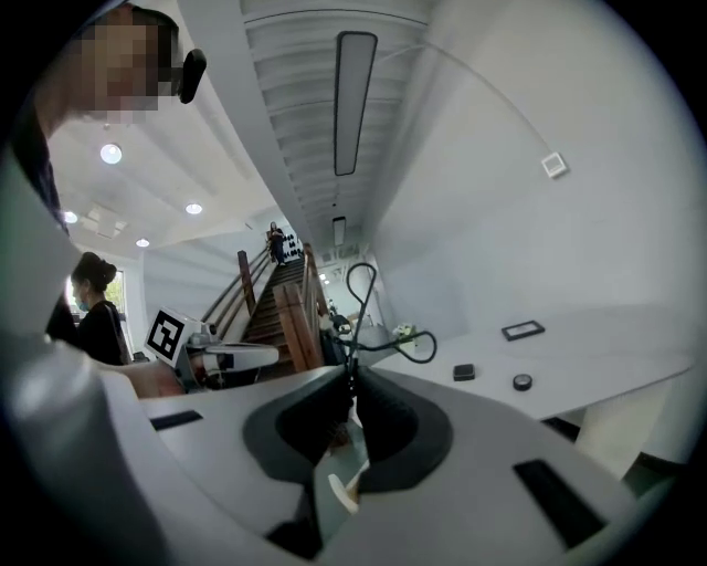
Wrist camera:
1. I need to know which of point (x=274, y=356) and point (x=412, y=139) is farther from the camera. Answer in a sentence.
In this photo, of point (x=274, y=356) and point (x=412, y=139), the more distant one is point (x=412, y=139).
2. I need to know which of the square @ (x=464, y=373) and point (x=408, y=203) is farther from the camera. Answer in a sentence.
In this photo, of the square @ (x=464, y=373) and point (x=408, y=203), the more distant one is point (x=408, y=203).
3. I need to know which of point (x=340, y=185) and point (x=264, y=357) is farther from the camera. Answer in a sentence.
In this photo, of point (x=340, y=185) and point (x=264, y=357), the more distant one is point (x=340, y=185).
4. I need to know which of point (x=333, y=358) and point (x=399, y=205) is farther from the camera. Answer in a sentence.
In this photo, of point (x=333, y=358) and point (x=399, y=205), the more distant one is point (x=333, y=358).
